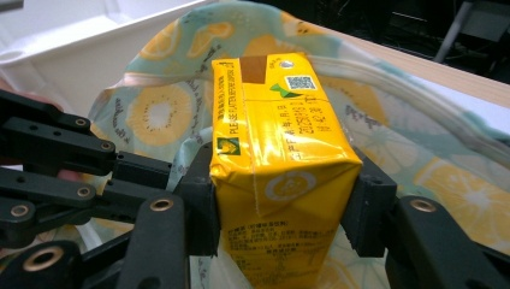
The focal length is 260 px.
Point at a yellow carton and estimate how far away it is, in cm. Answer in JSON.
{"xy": [285, 164], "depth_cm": 7.3}
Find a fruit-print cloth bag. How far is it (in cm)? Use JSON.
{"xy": [168, 119], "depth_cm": 18.4}
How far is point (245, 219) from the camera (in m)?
0.083
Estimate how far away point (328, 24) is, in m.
1.699
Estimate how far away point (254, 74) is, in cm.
10.4
